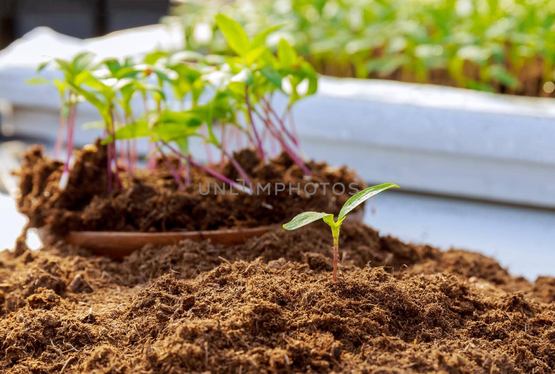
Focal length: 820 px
closer to camera: the green leaf at (363, 197) or the pink seedling stem at (69, 145)?
Answer:
the green leaf
Checking: how far is the green sprout at (342, 216) from my camera right now? Round it.
Answer:
approximately 26 cm
Depth to pixel (148, 304), please. Round it.
Answer:
approximately 27 cm
Find how much deeper pixel (166, 227) is than pixel (277, 310) in this image. Round it.
Answer:
approximately 8 cm
Looking at this photo, what's the depth of the thin red stem at (202, 166)? Round it.
Answer:
approximately 35 cm
